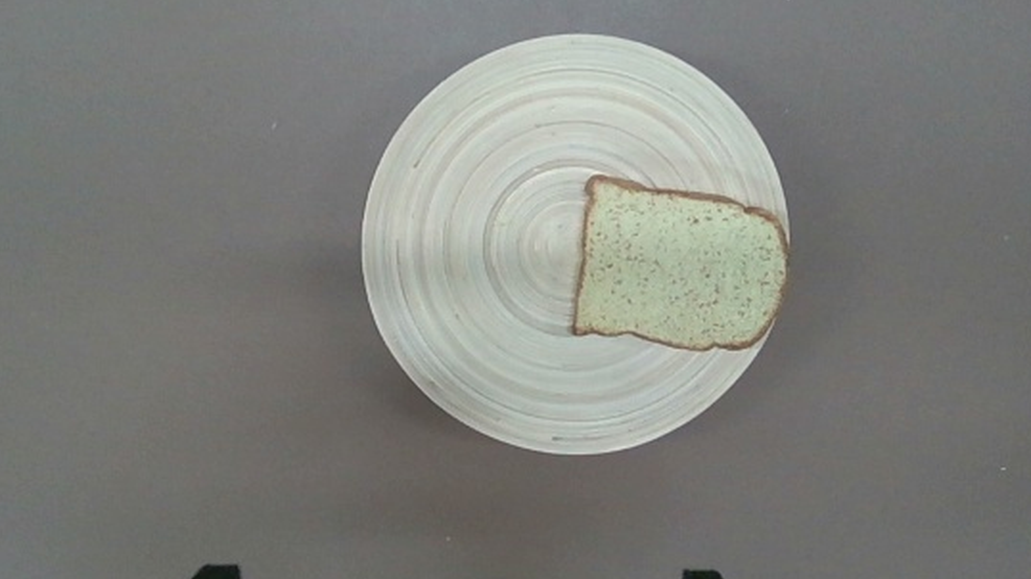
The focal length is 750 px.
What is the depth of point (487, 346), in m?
0.561
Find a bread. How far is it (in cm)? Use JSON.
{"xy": [683, 271], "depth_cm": 51.7}
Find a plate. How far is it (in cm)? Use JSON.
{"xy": [478, 200], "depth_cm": 53.6}
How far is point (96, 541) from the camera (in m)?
0.631
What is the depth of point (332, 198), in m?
0.551
